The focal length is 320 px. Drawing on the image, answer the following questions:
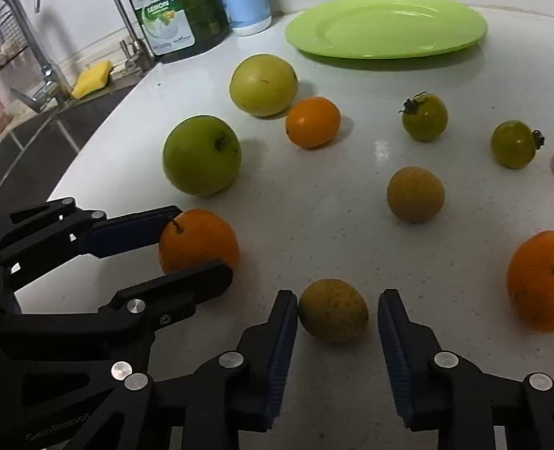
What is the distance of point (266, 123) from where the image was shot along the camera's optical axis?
0.241 metres

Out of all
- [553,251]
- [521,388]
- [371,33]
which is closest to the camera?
[521,388]

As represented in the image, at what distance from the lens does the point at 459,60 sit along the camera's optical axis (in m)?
0.234

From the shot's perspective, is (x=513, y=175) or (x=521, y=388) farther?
(x=513, y=175)

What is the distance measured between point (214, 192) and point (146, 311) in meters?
0.104

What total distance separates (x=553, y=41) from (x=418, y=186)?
330 mm

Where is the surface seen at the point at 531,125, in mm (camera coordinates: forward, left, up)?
(167, -175, 70)

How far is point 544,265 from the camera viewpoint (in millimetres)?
88

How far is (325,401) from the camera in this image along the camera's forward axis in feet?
0.384

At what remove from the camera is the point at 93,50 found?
0.553 meters

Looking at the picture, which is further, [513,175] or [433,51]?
[433,51]

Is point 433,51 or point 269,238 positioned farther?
point 433,51

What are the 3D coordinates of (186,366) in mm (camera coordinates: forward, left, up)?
(144, 46, -68)

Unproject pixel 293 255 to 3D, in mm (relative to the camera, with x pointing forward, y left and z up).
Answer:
(164, -8, -15)

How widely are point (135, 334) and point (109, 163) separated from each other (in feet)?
0.786

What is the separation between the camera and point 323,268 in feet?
0.507

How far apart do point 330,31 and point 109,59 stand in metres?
0.497

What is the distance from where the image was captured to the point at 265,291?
0.512ft

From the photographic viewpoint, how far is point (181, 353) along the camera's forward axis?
0.488ft

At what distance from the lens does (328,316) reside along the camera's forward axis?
0.383 feet

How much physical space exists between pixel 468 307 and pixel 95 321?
0.147m

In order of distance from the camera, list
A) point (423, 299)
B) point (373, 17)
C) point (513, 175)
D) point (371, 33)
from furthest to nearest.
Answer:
1. point (373, 17)
2. point (371, 33)
3. point (513, 175)
4. point (423, 299)

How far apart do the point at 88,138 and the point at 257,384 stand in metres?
0.700
